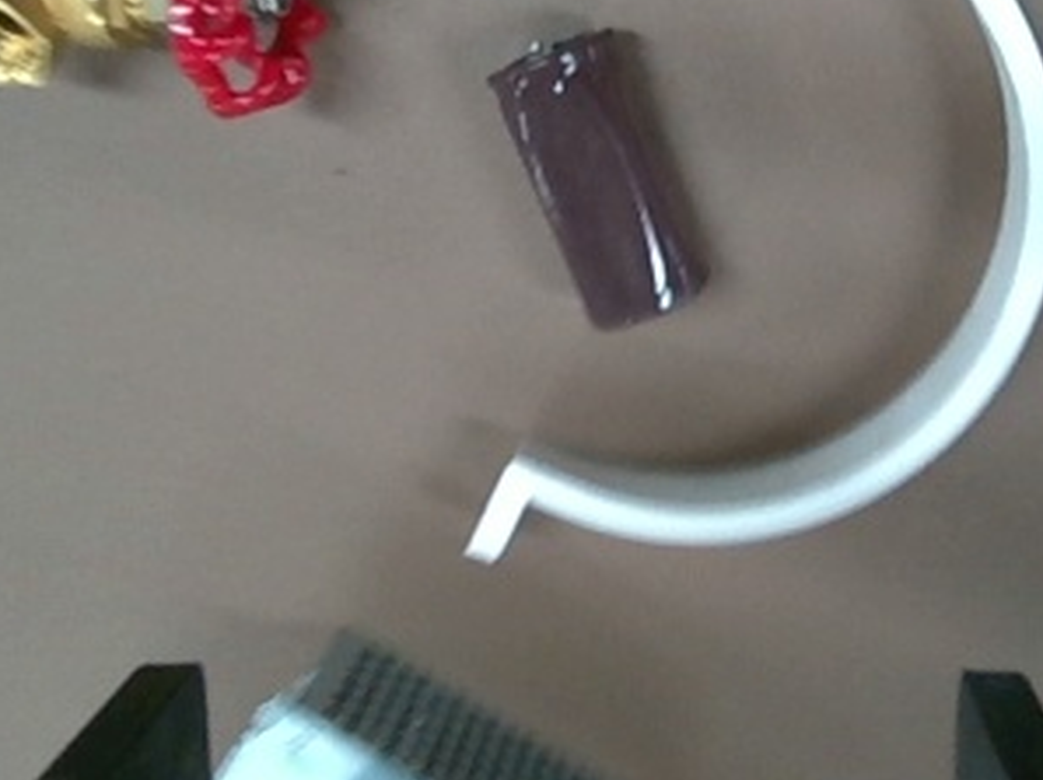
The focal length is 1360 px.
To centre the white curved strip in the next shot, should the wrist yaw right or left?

right

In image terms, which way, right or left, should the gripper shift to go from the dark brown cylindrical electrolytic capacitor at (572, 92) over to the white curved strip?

right

